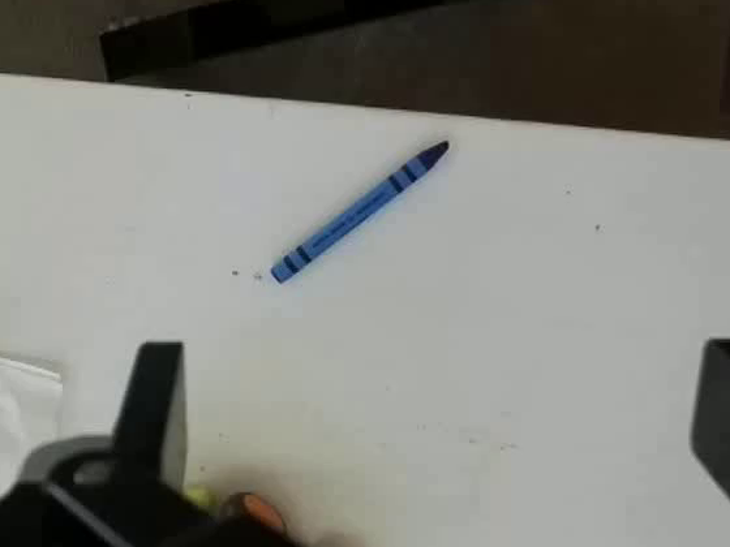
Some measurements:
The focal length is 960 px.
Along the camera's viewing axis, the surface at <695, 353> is 15 inches out.
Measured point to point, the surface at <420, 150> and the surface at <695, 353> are 5 inches apart.
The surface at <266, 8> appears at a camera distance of 42 inches.
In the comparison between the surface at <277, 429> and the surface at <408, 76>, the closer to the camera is the surface at <277, 429>.
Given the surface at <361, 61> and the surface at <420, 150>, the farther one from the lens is the surface at <361, 61>.
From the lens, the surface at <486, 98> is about 53 inches away.
